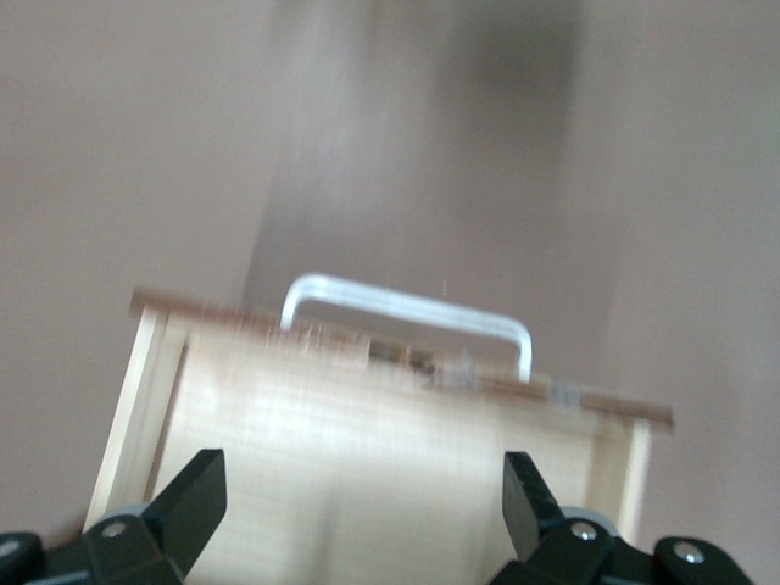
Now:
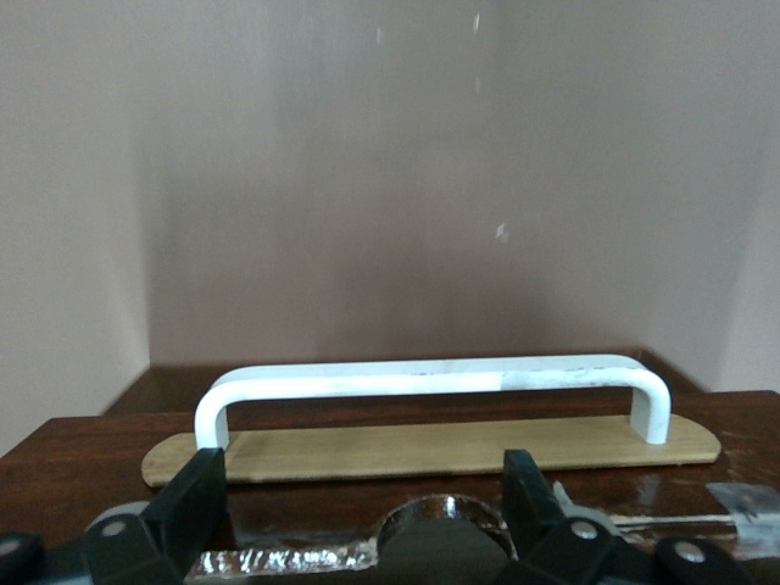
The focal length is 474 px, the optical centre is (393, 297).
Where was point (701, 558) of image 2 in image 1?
on the gripper
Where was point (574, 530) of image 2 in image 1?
on the gripper
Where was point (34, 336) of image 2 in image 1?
[111, 422]
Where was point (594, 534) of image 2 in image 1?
on the gripper
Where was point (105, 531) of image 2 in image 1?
on the gripper
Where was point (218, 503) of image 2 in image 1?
on the gripper
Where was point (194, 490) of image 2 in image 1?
on the gripper
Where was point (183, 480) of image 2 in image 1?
on the gripper
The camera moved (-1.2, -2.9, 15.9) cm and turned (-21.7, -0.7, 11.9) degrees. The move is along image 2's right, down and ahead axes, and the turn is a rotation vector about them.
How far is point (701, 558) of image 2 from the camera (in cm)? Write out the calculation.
Same point in image 1: it moves with the camera, so can't triangulate
Depth ≈ 9.3 cm
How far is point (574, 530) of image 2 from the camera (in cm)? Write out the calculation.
Same point in image 1: it moves with the camera, so can't triangulate
Depth ≈ 10.5 cm
